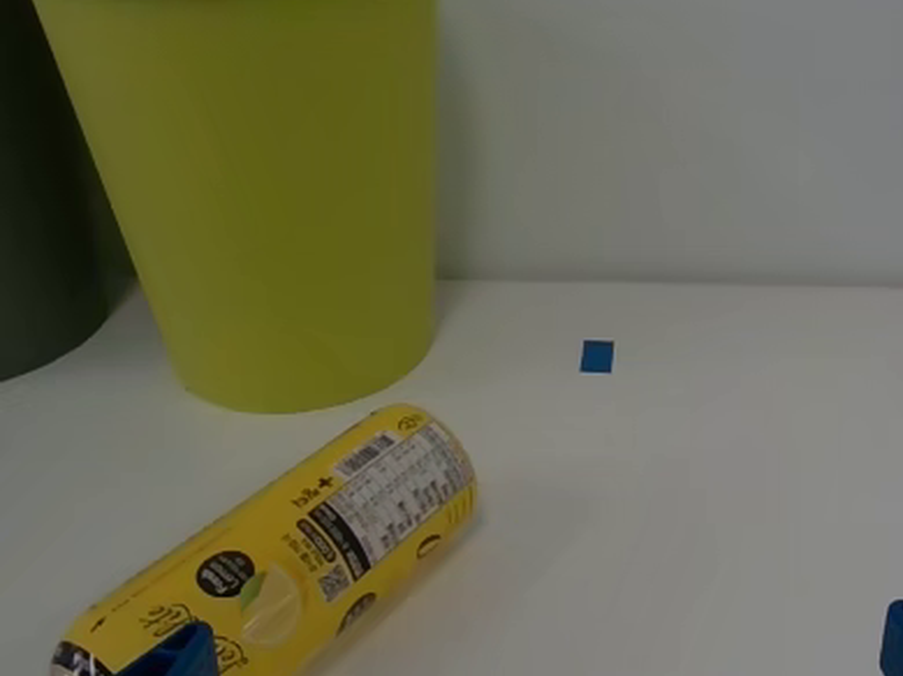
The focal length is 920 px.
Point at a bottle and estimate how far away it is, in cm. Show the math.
Position in the image: (279, 577)
Edge pixels: (218, 520), (313, 654)
Size in pixels = sqrt((313 - 218)**2 + (654 - 520)**2) = 164 px
True size ~ 6.0 cm
Depth = focal length * true size / size in pixels = 920 * 6.0 / 164 = 33.7 cm
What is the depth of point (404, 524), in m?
0.363
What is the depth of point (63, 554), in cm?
41.1
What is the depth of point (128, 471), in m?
0.464
